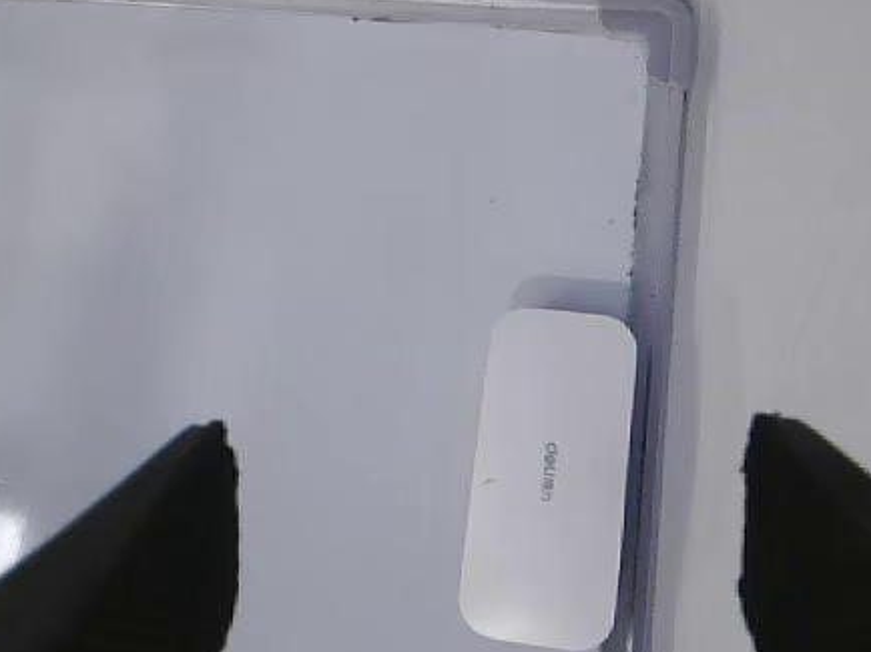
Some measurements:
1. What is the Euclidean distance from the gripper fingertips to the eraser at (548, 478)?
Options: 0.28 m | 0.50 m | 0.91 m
0.28 m
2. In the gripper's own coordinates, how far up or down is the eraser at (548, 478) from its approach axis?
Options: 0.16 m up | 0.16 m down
0.16 m down
